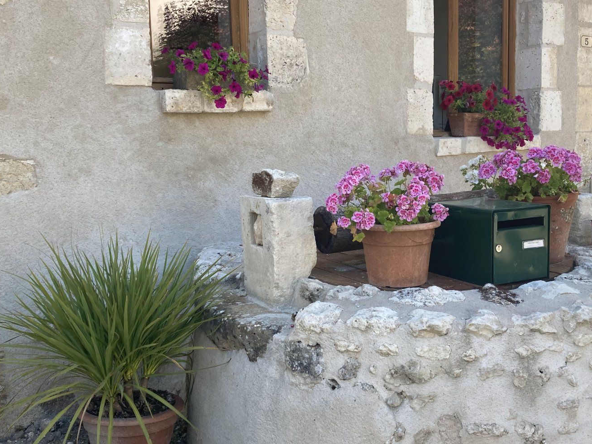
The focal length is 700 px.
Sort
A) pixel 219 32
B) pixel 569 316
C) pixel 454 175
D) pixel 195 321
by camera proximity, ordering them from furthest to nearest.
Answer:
pixel 454 175
pixel 219 32
pixel 195 321
pixel 569 316

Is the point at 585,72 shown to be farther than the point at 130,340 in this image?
Yes

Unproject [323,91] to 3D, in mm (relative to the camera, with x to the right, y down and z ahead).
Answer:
(163, -773, 4164)

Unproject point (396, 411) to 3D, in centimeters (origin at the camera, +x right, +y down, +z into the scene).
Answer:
(37, 70, 257)

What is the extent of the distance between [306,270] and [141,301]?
2.34 feet

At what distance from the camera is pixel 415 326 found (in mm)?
2524

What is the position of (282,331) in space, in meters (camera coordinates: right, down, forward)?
(-0.05, 0.43, 2.75)

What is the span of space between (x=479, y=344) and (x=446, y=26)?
367 cm

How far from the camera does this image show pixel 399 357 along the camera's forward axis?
2540 millimetres

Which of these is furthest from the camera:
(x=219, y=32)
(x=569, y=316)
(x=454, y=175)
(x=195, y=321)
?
(x=454, y=175)

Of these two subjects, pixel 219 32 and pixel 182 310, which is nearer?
pixel 182 310

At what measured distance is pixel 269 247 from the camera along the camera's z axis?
3.00 metres

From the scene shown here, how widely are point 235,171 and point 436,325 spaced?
1774 millimetres

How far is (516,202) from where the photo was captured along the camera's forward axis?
3239 millimetres

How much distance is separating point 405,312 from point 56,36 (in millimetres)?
2118

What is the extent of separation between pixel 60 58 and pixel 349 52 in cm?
170

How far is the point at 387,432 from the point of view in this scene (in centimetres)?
253

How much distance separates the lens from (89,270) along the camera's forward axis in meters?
3.37

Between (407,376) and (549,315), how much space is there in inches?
23.4

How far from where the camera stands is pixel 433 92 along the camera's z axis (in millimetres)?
5602

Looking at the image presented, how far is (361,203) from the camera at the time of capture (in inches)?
118

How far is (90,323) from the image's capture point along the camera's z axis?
2825 millimetres
